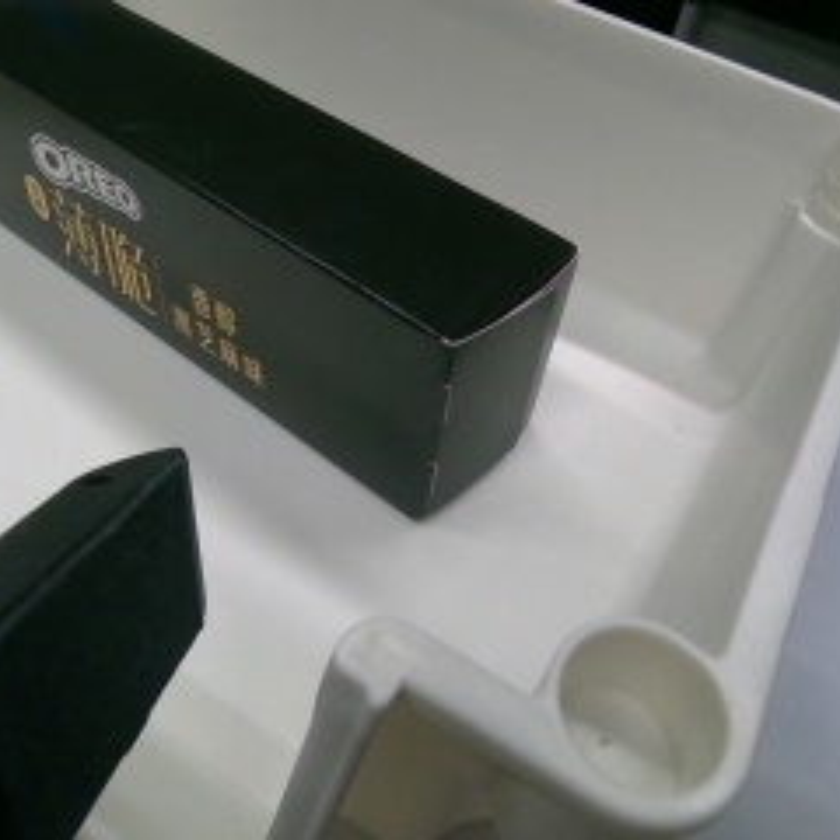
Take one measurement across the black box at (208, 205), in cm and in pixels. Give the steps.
Actual span ≈ 6.8 cm
Endpoints: (146, 323), (272, 85)
Span in the image = sqrt((272 - 146)^2 + (323 - 85)^2) = 269 px
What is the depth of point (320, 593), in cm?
16.1
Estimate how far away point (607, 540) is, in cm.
18.5
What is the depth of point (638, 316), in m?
0.247
